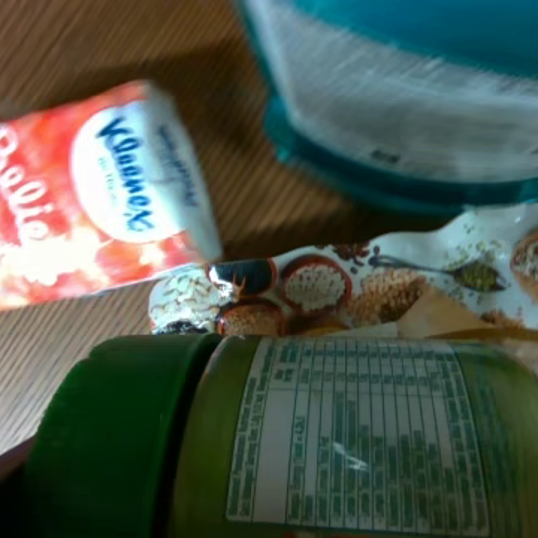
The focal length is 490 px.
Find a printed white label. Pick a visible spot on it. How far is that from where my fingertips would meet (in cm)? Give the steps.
Where the fingertips would meet: at (299, 445), depth ≈ 9.5 cm
Printed white label: at (356, 458), depth ≈ 6.6 cm
Ahead = object depth - fingertip depth = 6.6 - 9.5 = -2.9 cm
Right of the fingertips ≈ 0.8 cm
Down from the fingertips ≈ -0.9 cm
Distance = sqrt(ahead^2 + right^2 + down^2) = sqrt((-2.9)^2 + 0.8^2 + (-0.9)^2) = 3.1 cm
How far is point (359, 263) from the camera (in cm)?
14.5
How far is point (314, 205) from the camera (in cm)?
15.3
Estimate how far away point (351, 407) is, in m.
0.071
